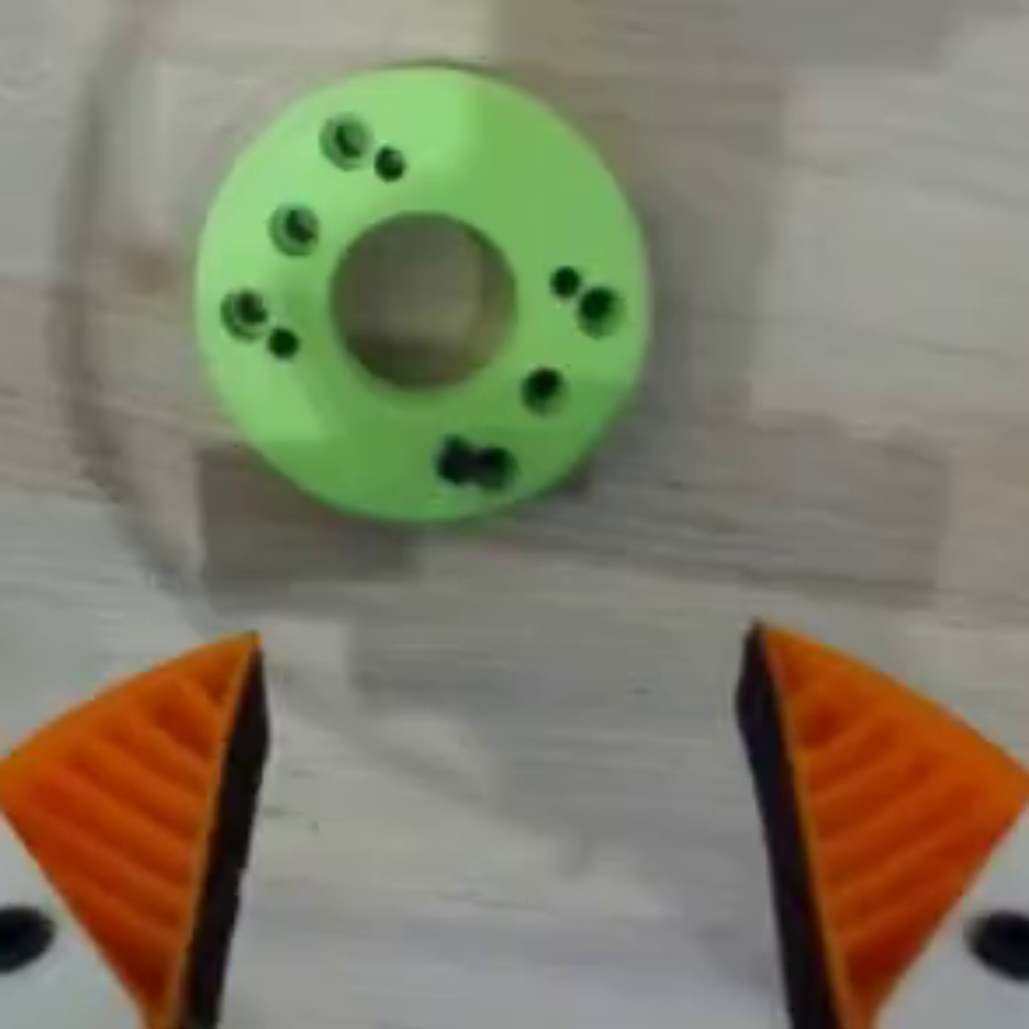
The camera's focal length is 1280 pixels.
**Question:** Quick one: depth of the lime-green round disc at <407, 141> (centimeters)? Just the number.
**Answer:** 23.6

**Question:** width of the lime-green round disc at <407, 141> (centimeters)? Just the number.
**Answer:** 8.7

